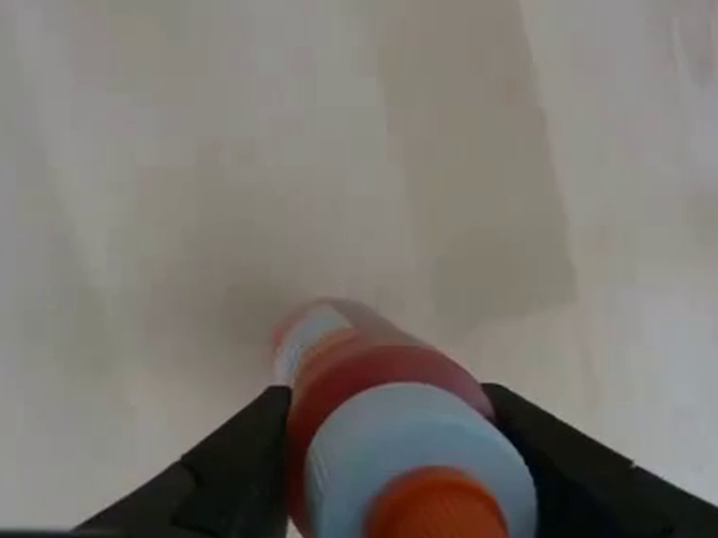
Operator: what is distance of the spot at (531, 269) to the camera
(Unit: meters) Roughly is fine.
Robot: 0.19 metres
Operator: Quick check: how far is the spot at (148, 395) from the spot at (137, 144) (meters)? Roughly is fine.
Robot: 0.07 metres
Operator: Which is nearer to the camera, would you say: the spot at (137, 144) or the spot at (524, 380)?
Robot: The spot at (137, 144)
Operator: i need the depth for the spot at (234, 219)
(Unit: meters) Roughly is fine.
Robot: 0.17 metres
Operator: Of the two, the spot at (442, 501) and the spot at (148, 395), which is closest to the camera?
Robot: The spot at (442, 501)
